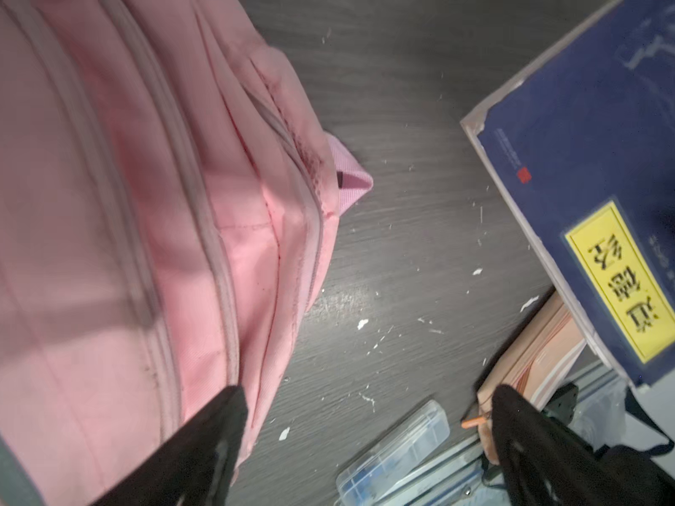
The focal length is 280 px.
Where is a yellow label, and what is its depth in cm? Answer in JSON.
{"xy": [600, 239], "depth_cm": 14.7}
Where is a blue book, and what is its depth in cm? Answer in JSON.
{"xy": [617, 138], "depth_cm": 13.4}
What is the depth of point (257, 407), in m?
0.19
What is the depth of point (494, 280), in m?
0.31
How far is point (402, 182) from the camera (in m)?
0.23
